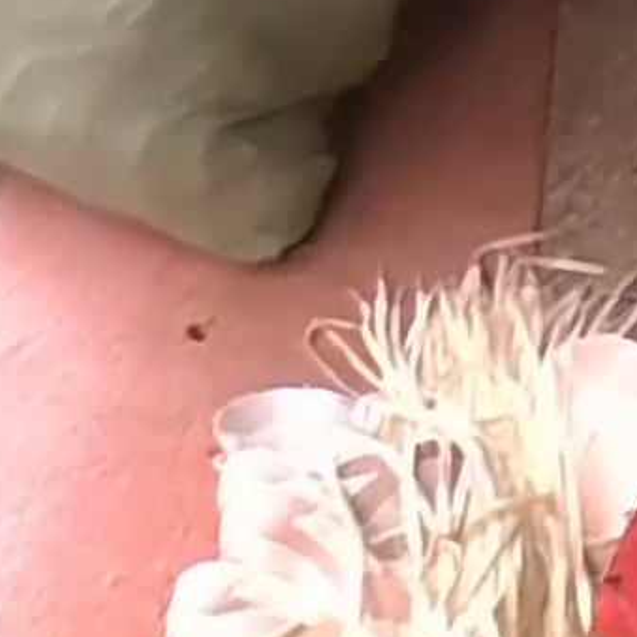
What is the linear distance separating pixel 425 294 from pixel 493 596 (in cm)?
41.7

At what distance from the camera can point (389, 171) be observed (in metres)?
1.297

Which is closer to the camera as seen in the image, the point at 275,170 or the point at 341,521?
the point at 341,521

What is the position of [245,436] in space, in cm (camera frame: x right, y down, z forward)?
(-5.6, 9.1, 107.3)

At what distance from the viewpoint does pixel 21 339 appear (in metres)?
1.210

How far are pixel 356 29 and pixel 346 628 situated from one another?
0.637 metres

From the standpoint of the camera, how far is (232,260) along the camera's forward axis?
124.5 cm

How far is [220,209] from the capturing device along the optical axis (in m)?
1.207

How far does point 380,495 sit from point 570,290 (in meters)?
0.387

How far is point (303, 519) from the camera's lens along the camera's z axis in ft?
2.854

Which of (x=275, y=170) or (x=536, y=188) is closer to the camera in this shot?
(x=275, y=170)

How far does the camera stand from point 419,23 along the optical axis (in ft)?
4.303

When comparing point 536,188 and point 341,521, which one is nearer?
point 341,521

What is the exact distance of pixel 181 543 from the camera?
105.5 centimetres

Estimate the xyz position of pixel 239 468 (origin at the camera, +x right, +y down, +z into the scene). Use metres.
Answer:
(-0.052, 0.099, 0.921)

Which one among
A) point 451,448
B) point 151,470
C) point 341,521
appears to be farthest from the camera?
point 151,470

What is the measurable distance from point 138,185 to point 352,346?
235 millimetres

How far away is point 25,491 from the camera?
1.095 meters

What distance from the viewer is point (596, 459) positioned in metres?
1.068

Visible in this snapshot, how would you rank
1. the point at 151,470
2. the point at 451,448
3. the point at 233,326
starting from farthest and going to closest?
the point at 233,326 > the point at 151,470 > the point at 451,448

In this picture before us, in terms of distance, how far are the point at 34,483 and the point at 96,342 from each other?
0.152 meters

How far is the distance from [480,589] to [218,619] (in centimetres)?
16.3

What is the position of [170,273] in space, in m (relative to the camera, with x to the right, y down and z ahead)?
(-0.136, -0.043, 1.254)
